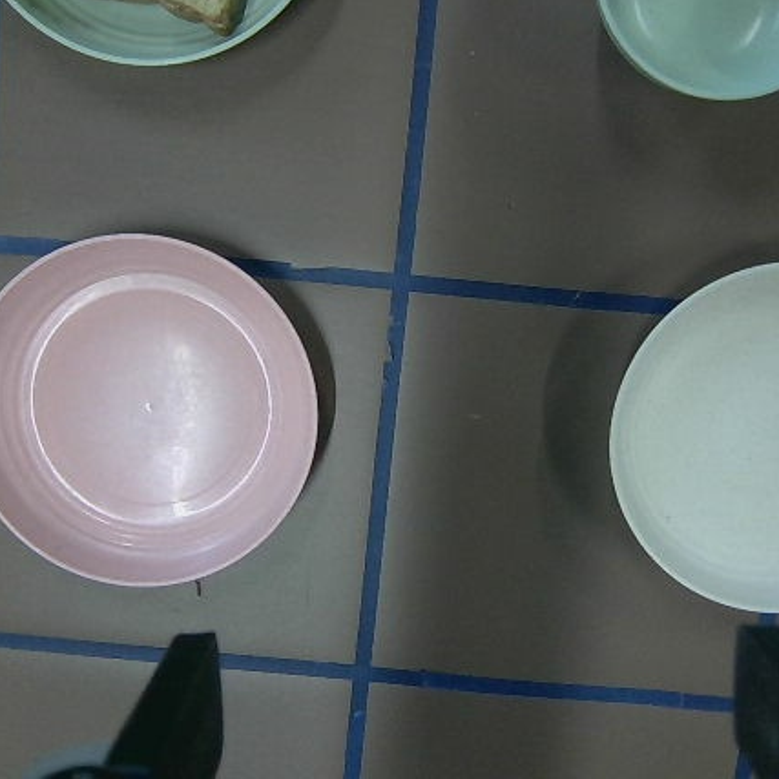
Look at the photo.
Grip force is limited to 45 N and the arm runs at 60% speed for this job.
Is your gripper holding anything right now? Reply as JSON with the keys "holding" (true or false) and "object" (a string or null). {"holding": false, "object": null}
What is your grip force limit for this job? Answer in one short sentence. My grip force limit is 45 N.
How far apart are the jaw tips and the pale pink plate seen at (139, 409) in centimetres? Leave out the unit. 38.1
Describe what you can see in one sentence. Several pastel dishes, including a pink plate, a whitish plate and mint-green dishes, sit on a grey-brown surface marked with blue tape, with dark gripper fingers at the bottom edge.
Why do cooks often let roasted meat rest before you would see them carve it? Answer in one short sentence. Resting helps the meat keep more of its juices when it is cut.
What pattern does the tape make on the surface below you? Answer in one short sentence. The blue tape forms a grid of crossing lines.
